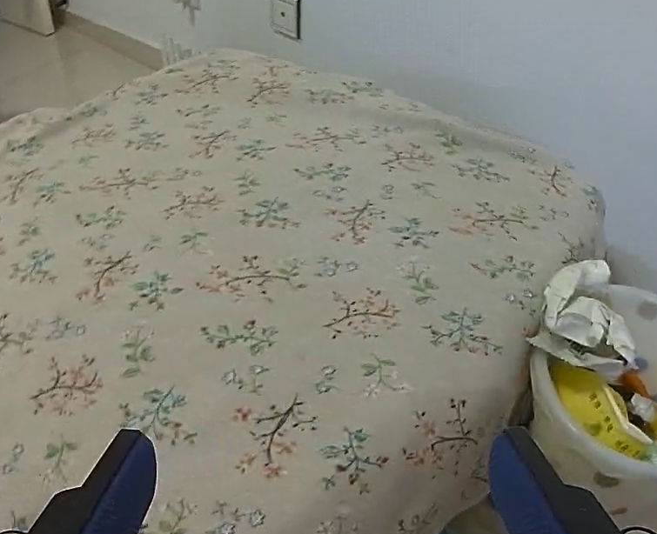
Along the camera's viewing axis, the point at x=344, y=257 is 426 mm out.
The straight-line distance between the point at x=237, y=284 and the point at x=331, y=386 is 117 mm.
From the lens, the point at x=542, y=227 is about 452 mm away.
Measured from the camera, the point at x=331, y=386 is 333 mm away.
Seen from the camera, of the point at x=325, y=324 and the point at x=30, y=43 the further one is the point at x=30, y=43.
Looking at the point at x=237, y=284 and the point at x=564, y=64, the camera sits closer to the point at x=237, y=284.
